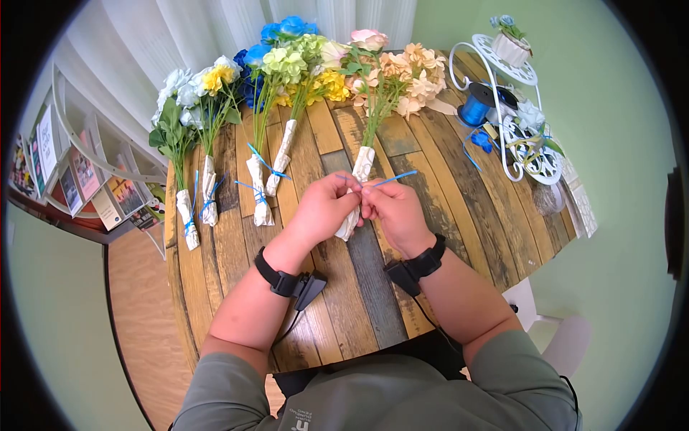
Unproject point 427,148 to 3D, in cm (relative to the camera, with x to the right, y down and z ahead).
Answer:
(19.0, -17.2, 46.5)

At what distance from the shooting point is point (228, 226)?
1.408 ft

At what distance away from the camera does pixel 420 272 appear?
0.331m

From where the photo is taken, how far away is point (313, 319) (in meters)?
0.377

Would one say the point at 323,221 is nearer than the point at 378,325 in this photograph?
Yes

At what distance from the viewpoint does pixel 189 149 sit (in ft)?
1.595

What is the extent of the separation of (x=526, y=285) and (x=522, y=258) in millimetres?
403

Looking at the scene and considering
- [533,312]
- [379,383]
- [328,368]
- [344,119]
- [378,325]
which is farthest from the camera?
[533,312]

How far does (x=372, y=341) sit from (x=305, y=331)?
0.125 metres

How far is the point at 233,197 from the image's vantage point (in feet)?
1.468

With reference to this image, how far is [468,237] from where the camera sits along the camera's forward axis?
40.6cm

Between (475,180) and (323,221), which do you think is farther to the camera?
(475,180)

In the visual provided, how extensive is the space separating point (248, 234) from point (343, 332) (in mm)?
269

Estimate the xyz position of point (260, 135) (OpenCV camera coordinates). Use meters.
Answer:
(-0.192, -0.198, 0.446)

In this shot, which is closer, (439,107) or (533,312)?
(439,107)

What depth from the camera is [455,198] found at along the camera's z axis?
42.9 centimetres

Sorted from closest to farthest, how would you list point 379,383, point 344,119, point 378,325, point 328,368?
point 379,383, point 378,325, point 328,368, point 344,119

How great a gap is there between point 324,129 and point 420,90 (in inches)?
9.65

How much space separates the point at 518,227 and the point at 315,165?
49.7 centimetres

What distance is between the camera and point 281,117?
50.5cm

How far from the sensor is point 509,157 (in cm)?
46.8

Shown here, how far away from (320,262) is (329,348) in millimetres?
163

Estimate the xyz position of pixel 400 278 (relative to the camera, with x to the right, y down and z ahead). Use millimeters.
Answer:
(89, 88, 340)
